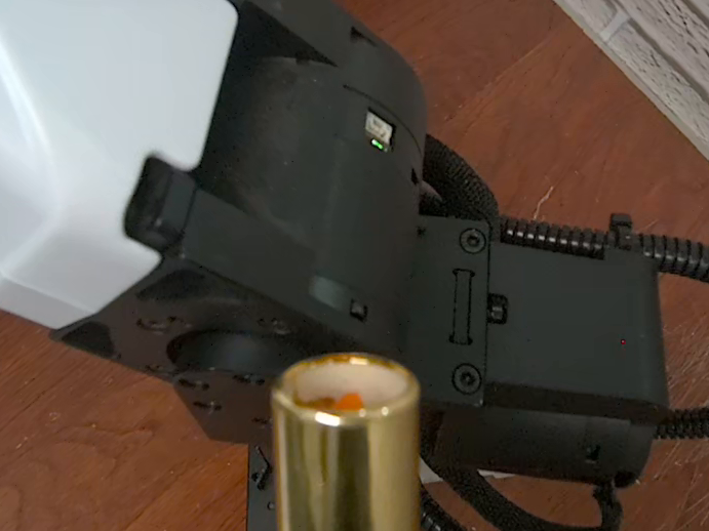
Q: Which is the far one, the point at (94,279) or the point at (377,286)? Answer in a sentence.
A: That would be the point at (377,286).
Q: Estimate the camera's range to the point at (381,327). Use inches. Tell me briefly.
A: Estimated at 5.4 inches.
Q: Find the distance between the point at (381,327) and the point at (377,286). Use inches. Tell me briefly.
A: About 0.3 inches.
